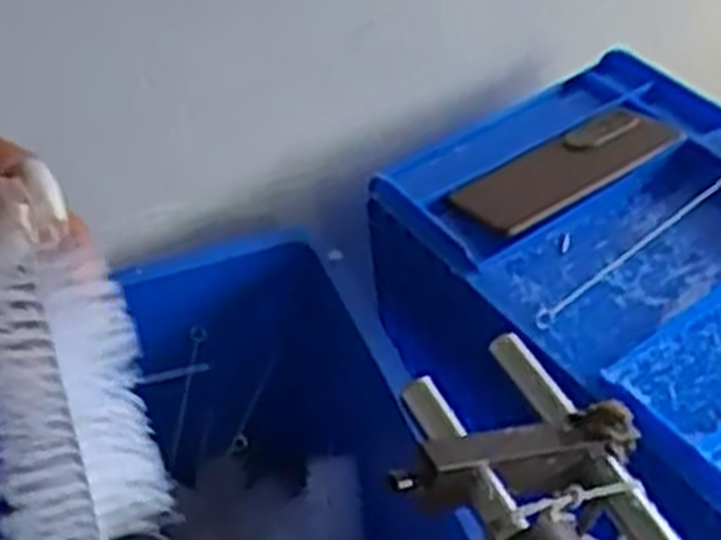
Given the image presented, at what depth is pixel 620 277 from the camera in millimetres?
771

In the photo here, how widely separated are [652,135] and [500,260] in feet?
0.546

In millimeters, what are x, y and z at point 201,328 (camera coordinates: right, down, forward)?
(-124, 46, 885)

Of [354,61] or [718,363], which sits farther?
[354,61]

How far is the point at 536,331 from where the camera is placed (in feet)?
2.440

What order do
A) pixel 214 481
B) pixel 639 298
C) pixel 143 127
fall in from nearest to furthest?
pixel 639 298 → pixel 143 127 → pixel 214 481

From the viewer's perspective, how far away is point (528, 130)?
91.7 cm

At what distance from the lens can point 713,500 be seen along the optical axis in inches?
25.21

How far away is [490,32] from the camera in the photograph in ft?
3.202

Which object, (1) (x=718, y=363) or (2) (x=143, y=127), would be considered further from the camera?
(2) (x=143, y=127)

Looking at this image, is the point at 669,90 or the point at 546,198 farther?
the point at 669,90

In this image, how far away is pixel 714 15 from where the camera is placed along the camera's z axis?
112.1cm

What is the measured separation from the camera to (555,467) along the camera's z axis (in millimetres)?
447

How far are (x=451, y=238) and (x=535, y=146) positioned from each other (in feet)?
0.411

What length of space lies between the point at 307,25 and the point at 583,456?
0.457 meters

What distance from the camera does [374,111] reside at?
39.22 inches

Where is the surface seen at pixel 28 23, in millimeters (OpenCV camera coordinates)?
(-183, -136, 617)

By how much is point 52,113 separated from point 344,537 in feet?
1.215

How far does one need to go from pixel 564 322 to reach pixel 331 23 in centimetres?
27.7

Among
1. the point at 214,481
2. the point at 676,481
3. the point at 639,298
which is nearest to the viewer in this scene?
the point at 676,481

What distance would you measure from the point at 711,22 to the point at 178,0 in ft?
2.092

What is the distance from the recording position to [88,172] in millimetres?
847

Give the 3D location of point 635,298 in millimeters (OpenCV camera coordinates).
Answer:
(180, 18, 758)
